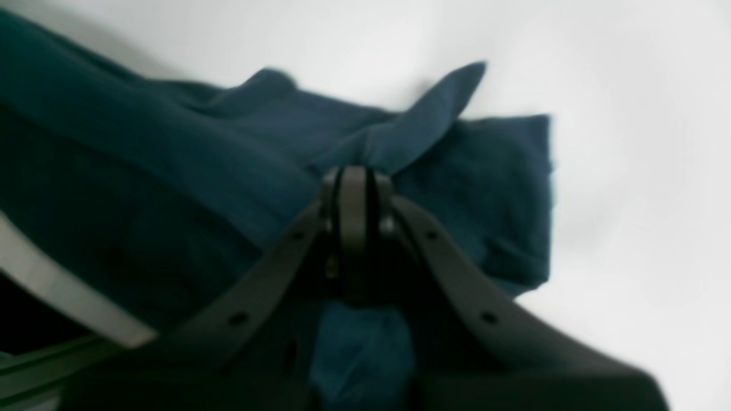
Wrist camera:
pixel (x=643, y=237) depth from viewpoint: 23.1cm
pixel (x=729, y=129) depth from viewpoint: 23.1cm
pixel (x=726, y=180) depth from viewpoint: 23.1cm
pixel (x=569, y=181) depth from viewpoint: 23.3cm
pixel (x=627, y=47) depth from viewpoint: 23.0cm
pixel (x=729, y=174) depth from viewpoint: 23.1cm
